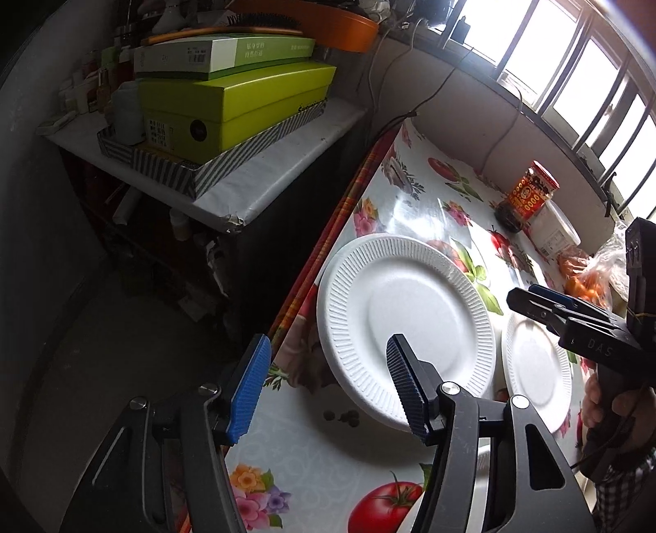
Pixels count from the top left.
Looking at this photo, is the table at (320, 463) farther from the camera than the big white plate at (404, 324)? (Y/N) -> N.
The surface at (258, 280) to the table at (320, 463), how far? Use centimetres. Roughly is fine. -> 35 centimetres.
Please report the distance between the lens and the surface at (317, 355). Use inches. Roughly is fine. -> 7 inches.
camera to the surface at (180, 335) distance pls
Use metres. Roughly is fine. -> 0.70 metres.
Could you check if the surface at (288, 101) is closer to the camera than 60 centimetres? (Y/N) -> Y.
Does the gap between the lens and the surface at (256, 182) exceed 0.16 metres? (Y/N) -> Y.
